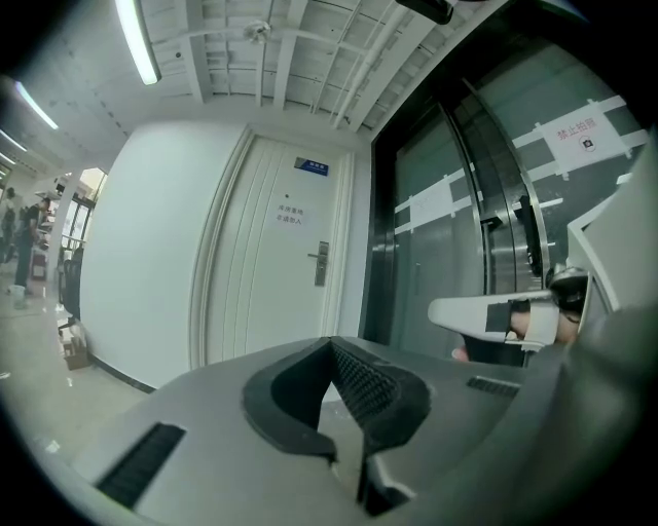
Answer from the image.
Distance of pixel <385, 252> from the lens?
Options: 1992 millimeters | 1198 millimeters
1198 millimeters

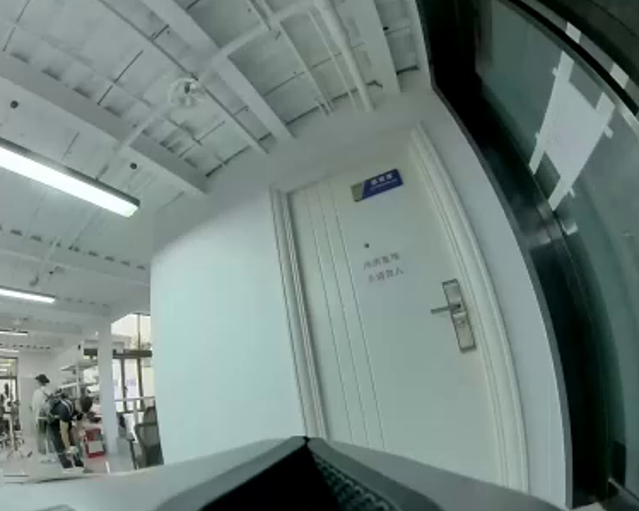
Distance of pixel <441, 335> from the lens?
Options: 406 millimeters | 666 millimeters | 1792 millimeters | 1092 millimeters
1092 millimeters

